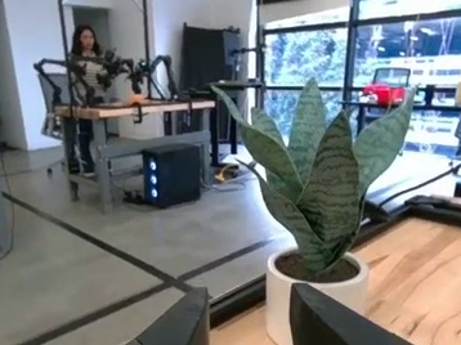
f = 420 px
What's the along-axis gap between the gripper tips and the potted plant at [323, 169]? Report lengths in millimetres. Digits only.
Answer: 214
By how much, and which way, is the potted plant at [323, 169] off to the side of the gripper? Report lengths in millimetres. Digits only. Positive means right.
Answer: 75
